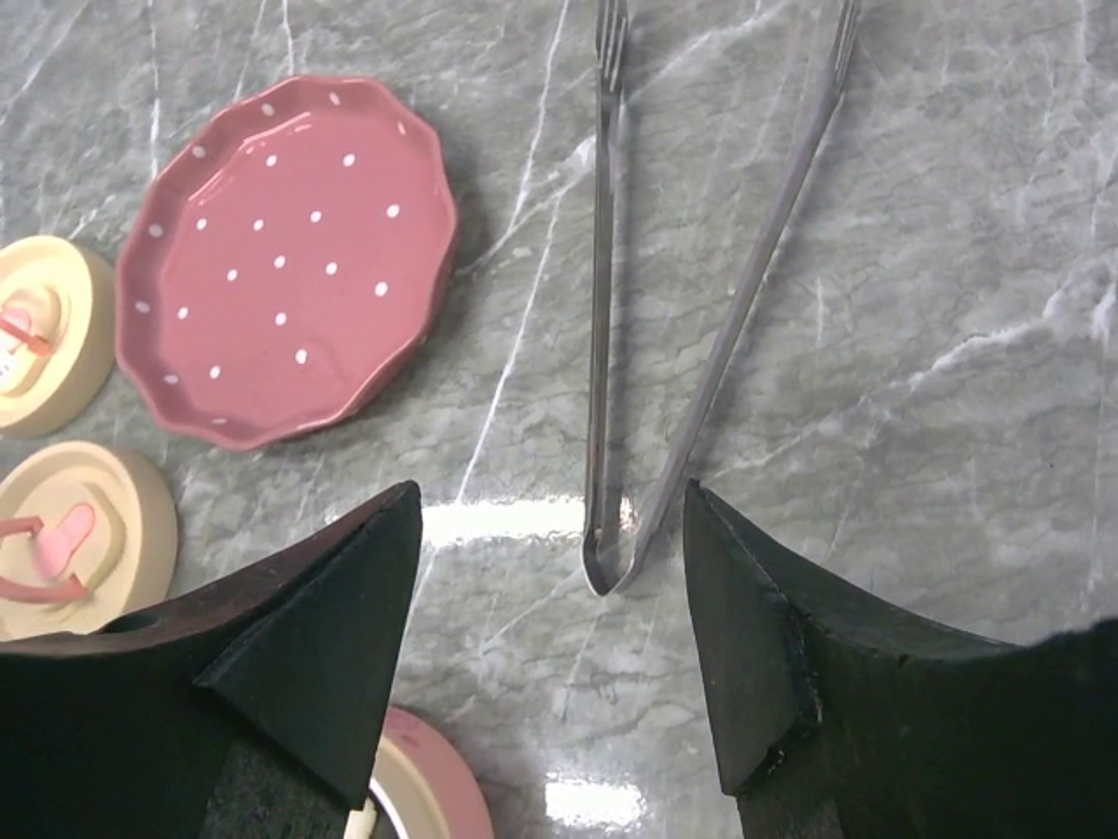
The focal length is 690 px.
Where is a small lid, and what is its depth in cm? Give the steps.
Location: (56, 287)
Edges: (56, 238), (56, 429)
Size in pixels = 429 − 238 = 191 px
Real size ≈ 10.9 cm
Distance = focal length × real size ÷ size in pixels = 690 × 10.9 ÷ 191 = 39.4 cm
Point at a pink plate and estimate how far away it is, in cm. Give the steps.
Location: (285, 263)
Edges: (148, 403), (427, 124)
Size in pixels = √((427 − 148)² + (403 − 124)²) = 395 px
Real size ≈ 19.1 cm
Distance = focal length × real size ÷ size in pixels = 690 × 19.1 ÷ 395 = 33.4 cm
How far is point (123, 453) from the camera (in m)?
0.341
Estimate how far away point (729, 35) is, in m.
0.313
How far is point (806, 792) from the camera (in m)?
0.070
